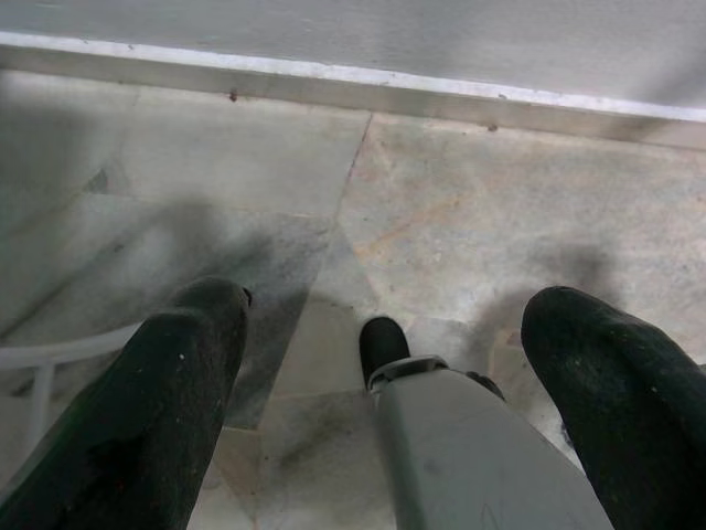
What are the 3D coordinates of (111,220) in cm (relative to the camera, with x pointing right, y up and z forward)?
(-38.6, 7.2, 70.1)

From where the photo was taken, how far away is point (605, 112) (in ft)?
1.910

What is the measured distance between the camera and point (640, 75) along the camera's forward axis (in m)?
0.506

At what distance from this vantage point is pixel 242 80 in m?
0.654

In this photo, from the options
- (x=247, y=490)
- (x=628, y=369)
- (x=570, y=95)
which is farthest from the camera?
(x=247, y=490)

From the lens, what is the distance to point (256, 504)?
0.650 meters

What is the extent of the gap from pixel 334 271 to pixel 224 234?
0.591ft

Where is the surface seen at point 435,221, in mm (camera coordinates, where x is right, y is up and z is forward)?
(117, 66, 668)

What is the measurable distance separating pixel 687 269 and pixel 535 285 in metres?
0.219

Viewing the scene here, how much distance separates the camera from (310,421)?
656mm

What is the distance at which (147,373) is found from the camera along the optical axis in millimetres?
62

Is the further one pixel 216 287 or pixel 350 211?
pixel 350 211

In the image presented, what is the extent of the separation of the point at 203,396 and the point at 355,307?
595 millimetres

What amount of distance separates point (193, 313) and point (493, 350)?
2.064 feet

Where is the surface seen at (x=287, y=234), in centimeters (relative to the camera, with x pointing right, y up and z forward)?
(-10.5, 4.7, 68.1)

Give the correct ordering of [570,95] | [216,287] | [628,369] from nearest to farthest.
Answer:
[628,369] < [216,287] < [570,95]

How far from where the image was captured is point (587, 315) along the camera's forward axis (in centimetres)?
8.3

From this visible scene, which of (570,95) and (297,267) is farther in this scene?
(297,267)

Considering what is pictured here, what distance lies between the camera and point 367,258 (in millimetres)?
671

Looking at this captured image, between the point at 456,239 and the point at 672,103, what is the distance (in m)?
0.317

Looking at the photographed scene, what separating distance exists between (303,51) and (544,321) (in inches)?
22.16

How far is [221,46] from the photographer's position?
0.591 metres

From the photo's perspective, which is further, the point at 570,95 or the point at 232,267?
the point at 232,267
